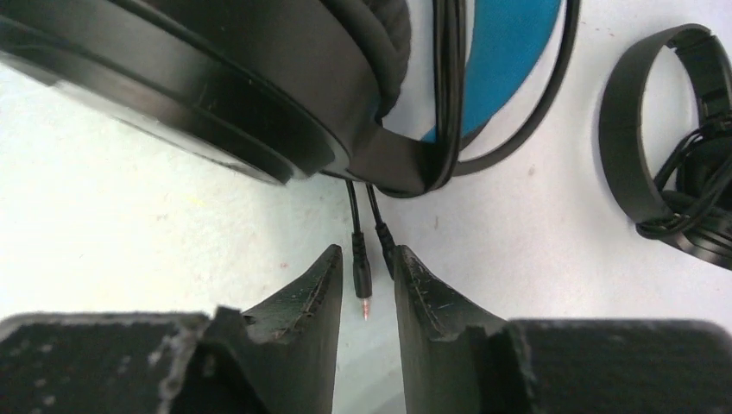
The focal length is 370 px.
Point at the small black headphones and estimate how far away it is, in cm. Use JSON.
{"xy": [682, 217], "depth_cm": 24.7}
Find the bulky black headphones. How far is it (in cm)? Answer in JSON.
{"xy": [257, 81], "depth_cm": 6.6}
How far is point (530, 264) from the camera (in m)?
0.242
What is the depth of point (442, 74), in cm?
12.5
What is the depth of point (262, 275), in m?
0.163
